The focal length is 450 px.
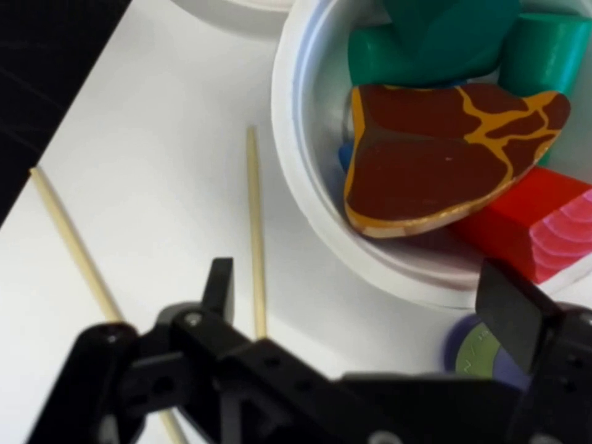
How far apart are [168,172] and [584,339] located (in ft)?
0.585

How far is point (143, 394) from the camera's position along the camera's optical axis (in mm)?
109

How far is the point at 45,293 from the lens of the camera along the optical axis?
21.3cm

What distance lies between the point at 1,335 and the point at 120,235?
0.242ft

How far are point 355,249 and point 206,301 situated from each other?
5.9 centimetres

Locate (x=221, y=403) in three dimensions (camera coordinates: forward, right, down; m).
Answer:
(0.096, -0.016, 0.039)

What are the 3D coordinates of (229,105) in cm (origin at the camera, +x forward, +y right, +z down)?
(22.2, -3.3, -5.8)

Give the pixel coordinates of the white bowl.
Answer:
(317, 124)

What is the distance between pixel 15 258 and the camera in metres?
0.210

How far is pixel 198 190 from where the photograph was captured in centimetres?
22.2

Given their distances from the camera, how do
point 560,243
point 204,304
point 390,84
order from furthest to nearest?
point 390,84
point 560,243
point 204,304

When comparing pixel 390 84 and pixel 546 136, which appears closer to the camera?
pixel 546 136

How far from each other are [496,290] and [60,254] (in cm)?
19.0

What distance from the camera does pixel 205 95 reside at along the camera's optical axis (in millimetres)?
220

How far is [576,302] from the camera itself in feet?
0.822

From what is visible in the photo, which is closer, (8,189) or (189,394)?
(189,394)

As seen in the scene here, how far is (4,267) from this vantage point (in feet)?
0.687

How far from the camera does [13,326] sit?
21.1 centimetres
